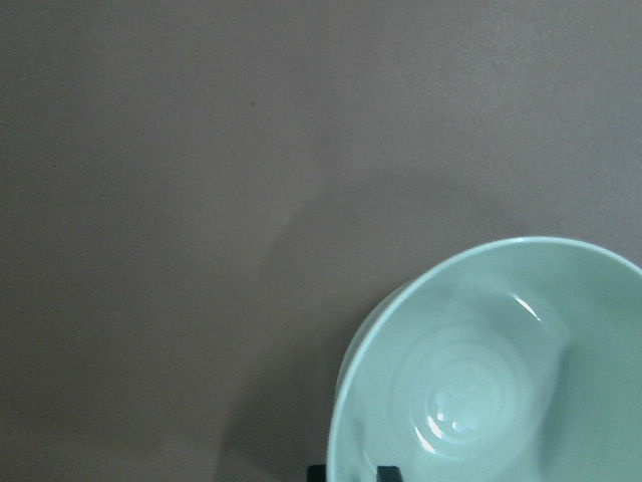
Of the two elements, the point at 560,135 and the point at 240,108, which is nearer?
the point at 240,108

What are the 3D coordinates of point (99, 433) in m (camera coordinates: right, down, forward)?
(-0.072, 0.061, 0.150)

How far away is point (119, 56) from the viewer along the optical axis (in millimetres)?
151

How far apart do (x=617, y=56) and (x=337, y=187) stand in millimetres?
124

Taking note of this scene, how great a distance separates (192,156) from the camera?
0.155 metres

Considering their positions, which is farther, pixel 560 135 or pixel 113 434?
pixel 560 135

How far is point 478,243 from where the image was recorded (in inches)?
6.80

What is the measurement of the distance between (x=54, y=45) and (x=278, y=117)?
74mm

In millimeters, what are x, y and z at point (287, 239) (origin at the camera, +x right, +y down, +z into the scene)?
(-12, -1, 160)

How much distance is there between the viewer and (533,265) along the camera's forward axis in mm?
156

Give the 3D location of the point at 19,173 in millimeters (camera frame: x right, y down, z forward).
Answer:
(-95, -22, 146)

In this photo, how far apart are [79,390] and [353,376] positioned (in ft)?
0.292

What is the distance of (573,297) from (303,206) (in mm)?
97

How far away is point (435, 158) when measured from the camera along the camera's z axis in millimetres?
169

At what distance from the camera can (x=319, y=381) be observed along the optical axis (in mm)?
163

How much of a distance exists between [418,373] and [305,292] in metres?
0.050

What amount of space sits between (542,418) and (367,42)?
0.498 ft

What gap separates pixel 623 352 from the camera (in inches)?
6.13

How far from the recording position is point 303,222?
0.161m

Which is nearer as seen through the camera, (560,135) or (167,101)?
(167,101)

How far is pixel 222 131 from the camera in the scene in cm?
15.6
